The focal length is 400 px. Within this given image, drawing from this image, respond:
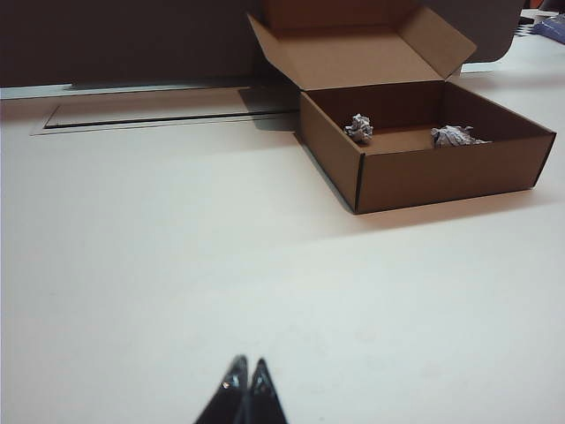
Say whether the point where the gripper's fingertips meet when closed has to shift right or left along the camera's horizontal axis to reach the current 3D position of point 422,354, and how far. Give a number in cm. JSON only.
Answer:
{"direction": "right", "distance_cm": 9.2}

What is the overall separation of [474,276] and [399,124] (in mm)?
295

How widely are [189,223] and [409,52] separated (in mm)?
434

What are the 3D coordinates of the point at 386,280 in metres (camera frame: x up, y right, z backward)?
(-0.052, 0.074, -0.308)

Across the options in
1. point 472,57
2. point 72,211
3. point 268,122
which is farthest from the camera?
point 472,57

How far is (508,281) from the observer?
0.31 m

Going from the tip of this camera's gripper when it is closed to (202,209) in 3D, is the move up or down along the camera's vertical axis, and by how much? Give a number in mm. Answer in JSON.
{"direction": "up", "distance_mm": 41}

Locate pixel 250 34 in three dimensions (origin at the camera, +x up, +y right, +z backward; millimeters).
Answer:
(291, -65, -658)

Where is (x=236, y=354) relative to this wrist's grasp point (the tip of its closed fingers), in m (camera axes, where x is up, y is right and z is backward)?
(-0.051, -0.025, -0.157)

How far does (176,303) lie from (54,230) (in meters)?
0.16

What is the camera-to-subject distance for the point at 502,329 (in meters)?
0.27

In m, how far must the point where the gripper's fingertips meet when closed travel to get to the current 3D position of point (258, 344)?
0.17

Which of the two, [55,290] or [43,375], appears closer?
[43,375]

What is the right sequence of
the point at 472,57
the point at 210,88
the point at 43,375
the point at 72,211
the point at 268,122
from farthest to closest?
the point at 472,57, the point at 210,88, the point at 268,122, the point at 72,211, the point at 43,375

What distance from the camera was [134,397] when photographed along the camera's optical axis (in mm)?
227

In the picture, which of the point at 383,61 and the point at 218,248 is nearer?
the point at 218,248

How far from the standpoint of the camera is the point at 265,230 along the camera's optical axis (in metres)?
0.36

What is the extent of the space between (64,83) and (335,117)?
0.44 m

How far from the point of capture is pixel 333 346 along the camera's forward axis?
10.11 inches

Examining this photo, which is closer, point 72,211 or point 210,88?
point 72,211

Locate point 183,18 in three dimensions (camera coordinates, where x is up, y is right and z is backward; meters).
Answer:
(0.300, -0.165, -0.624)

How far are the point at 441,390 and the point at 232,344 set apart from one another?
0.421 feet

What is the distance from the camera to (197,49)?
65.5cm

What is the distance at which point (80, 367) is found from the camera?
0.799 feet

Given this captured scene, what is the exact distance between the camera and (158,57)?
0.65 m

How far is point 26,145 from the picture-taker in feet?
1.66

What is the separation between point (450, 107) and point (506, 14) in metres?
0.34
